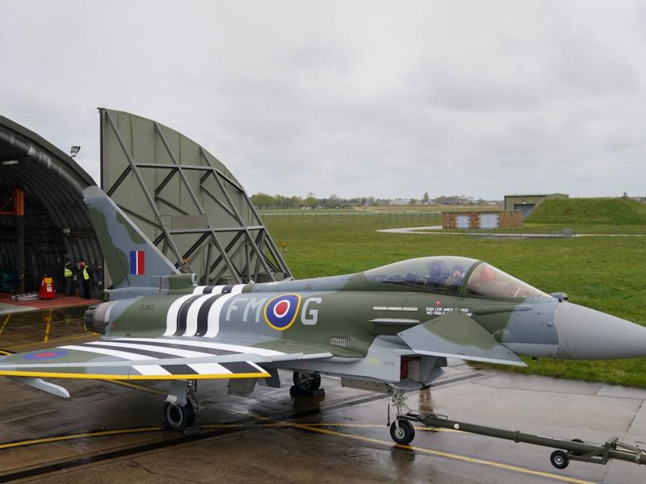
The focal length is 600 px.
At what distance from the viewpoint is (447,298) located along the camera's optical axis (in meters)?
9.66

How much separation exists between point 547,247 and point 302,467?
3784 cm

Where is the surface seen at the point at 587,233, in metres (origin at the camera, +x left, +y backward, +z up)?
(-25.12, -56.79, 0.80)

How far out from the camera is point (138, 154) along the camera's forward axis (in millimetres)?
21201

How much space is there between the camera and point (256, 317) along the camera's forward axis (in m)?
11.1

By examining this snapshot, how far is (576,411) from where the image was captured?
11.0 m

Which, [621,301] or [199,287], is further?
[621,301]

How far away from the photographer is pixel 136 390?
12.7 meters

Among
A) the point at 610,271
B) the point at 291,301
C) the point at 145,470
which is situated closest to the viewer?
the point at 145,470

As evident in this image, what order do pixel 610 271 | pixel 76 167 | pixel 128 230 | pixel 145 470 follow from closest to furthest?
pixel 145 470 < pixel 128 230 < pixel 76 167 < pixel 610 271

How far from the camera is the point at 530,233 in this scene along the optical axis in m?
57.1

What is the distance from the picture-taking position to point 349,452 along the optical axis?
30.1 ft

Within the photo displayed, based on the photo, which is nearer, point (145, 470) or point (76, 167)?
point (145, 470)

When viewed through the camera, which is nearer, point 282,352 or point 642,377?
point 282,352

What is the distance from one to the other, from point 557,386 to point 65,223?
20.3 m

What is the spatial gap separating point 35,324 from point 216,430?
1212 centimetres

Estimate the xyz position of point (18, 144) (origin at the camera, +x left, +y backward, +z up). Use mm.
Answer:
(9962, -19535, 3187)

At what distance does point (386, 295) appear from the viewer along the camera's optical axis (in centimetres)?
1023

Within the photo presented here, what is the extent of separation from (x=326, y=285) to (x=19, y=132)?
533 inches

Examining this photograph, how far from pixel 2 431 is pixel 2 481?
7.53 feet

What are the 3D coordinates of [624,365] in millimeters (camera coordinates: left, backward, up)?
(-7035, -13949, -2892)

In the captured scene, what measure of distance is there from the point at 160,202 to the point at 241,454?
1431 cm

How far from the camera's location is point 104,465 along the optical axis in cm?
872
